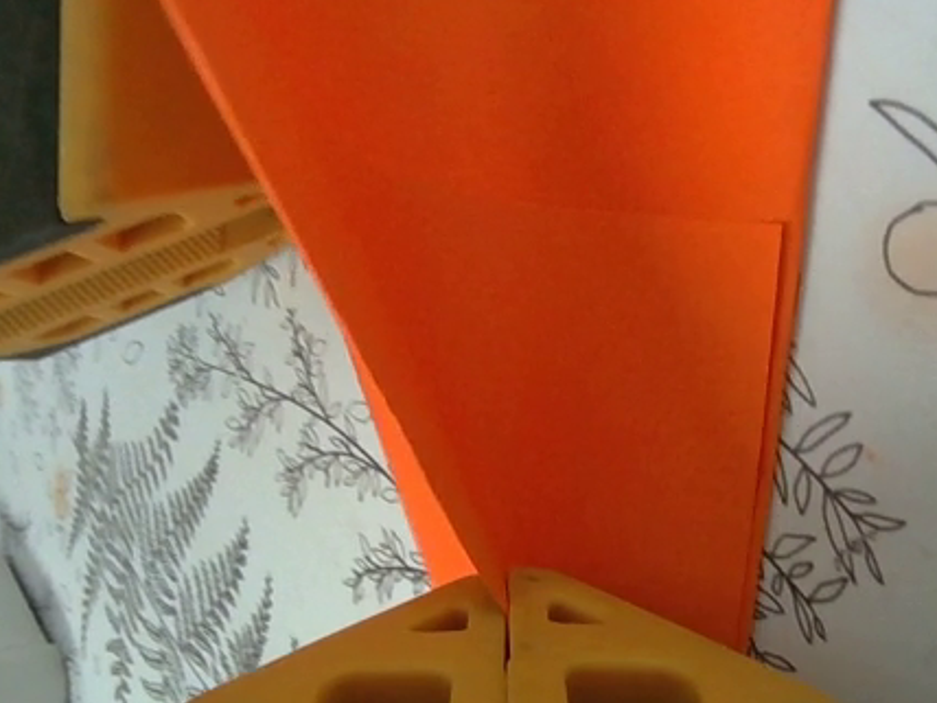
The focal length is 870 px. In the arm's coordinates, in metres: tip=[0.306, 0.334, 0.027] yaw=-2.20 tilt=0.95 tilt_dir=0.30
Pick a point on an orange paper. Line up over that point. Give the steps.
Orange paper: at (546, 108)
Going straight down, the gripper lands at: (580, 597)
Gap right in the picture: about 0.004 m
Gap up in the picture: about 0.055 m
Picture right, in the arm's axes = (cos(yaw), sin(yaw)) = (cos(-2.20), sin(-2.20)) = (-0.589, -0.808)
Picture up, in the arm's axes = (-sin(yaw), cos(yaw)) = (0.808, -0.589)
Move = gap right * picture right + gap up * picture up = 0.004 * (-0.589, -0.808) + 0.055 * (0.808, -0.589) = (0.042, -0.036) m
Goal = tip + move = (0.306, 0.334) + (0.042, -0.036) = (0.348, 0.298) m
Length of the move = sqrt(0.042^2 + (-0.036)^2) = 0.055 m
Lined up to begin with (within 0.02 m)? 0.055 >= 0.02, so no
